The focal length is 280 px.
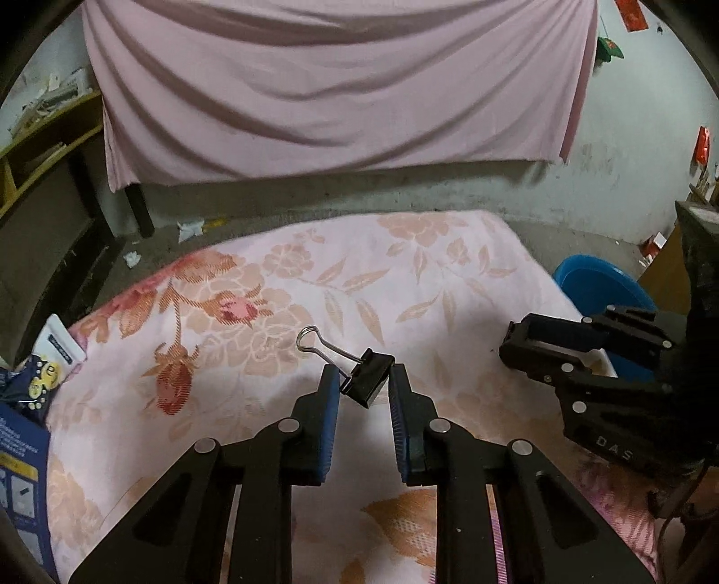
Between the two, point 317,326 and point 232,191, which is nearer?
point 317,326

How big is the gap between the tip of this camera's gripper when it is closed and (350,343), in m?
0.030

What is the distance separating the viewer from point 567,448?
10.5 centimetres

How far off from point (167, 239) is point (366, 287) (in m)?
1.084

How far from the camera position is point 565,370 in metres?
0.107

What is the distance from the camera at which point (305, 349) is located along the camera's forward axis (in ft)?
0.496

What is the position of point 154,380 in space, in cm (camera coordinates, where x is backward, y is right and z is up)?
(-11.9, -11.6, -4.3)

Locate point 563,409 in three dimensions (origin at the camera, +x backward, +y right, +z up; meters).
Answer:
(-0.093, 0.092, -0.048)

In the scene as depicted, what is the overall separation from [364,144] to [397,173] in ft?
0.756

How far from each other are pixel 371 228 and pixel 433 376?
4.70 inches

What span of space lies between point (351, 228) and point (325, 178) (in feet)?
2.797

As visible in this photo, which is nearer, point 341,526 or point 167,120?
point 341,526

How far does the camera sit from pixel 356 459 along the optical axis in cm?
10.9

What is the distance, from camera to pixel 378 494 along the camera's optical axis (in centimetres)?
9.7

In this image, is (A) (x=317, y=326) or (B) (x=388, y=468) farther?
(A) (x=317, y=326)

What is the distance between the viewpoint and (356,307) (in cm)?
17.2

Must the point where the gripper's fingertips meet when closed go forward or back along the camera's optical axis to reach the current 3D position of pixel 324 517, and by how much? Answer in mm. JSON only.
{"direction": "back", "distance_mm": 43}

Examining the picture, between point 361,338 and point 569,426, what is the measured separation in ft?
0.398

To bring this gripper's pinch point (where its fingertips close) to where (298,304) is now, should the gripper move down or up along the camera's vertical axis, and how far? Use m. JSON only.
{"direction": "up", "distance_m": 0.034}

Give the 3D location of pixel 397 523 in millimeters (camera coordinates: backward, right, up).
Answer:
(-87, 15, -91)

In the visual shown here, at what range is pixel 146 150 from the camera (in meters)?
0.583

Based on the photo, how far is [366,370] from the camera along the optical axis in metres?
0.123

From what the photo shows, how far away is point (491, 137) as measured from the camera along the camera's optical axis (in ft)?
2.550

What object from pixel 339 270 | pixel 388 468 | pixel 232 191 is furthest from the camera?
pixel 232 191

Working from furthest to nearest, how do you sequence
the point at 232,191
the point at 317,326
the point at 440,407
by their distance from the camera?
the point at 232,191, the point at 317,326, the point at 440,407

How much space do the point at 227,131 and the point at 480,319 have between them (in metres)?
0.857

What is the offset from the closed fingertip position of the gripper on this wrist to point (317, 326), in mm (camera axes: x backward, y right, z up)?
(-30, -25, 21)
